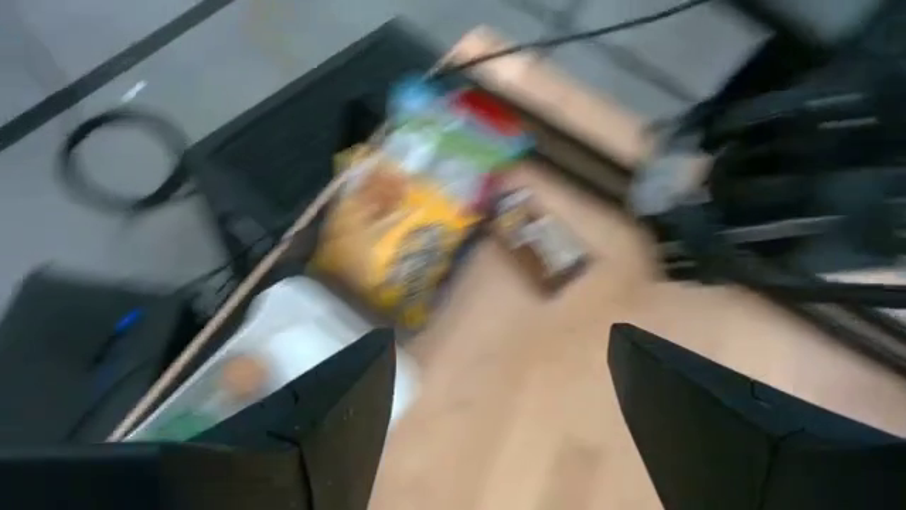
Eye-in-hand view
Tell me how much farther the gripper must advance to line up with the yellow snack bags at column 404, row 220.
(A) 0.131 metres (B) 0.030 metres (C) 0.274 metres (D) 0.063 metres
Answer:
(C) 0.274 metres
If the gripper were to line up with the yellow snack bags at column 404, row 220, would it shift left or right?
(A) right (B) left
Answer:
(B) left
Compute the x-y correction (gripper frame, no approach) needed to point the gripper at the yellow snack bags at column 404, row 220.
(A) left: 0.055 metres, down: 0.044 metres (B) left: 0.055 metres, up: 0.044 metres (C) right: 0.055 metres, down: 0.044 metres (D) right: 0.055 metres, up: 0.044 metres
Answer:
(A) left: 0.055 metres, down: 0.044 metres
